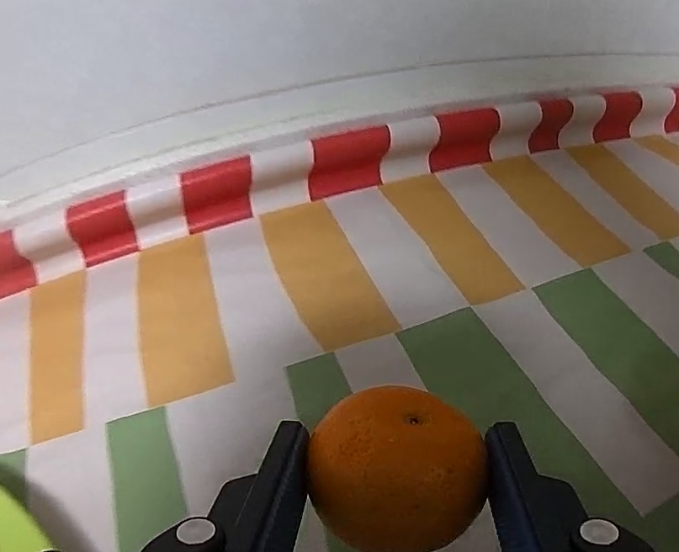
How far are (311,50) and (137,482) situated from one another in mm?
225

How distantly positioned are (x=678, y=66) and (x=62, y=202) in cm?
46.3

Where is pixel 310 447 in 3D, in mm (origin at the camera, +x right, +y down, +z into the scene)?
(-7, 38, 110)

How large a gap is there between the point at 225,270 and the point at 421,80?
0.159 meters

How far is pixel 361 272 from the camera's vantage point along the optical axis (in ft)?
0.805

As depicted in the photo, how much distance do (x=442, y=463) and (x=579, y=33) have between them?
325 mm

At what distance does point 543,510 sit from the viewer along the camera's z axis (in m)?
0.079

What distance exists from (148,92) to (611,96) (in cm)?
29.9

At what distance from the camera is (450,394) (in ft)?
0.621

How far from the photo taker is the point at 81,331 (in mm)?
229

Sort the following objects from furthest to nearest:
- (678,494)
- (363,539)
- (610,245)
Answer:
(610,245) > (678,494) > (363,539)

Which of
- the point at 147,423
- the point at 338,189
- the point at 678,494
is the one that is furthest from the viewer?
the point at 338,189

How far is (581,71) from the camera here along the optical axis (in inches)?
12.54

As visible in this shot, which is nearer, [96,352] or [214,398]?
[214,398]

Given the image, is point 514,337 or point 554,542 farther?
point 514,337

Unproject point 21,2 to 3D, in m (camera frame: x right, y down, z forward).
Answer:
(-0.156, -0.132, 0.189)

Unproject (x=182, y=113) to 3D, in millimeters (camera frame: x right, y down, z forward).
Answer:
(-85, -87, 260)

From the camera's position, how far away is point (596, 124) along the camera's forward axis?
324 millimetres

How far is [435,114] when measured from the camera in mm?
284

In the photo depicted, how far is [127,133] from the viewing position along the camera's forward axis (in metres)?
0.254

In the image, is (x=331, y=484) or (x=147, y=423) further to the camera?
(x=147, y=423)

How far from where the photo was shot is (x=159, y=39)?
0.755 feet

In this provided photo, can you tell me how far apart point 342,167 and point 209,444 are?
0.168 meters
